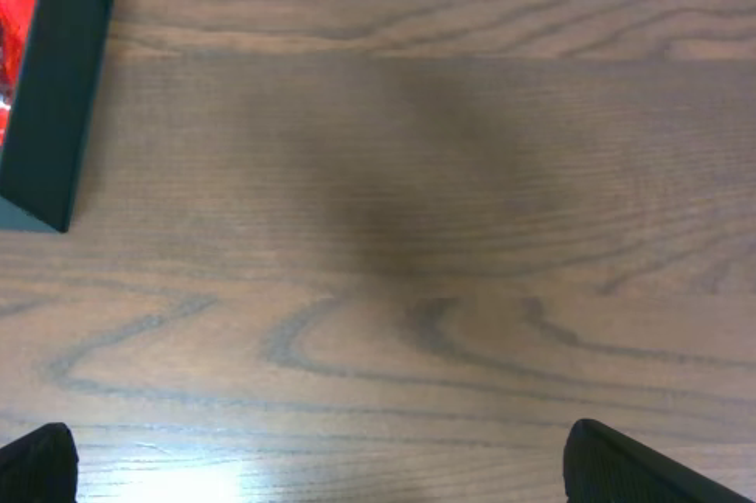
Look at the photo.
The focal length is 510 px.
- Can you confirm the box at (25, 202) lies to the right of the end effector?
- nope
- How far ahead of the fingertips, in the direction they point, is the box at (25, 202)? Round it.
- 20 cm
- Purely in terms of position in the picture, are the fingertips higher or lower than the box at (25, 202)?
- lower
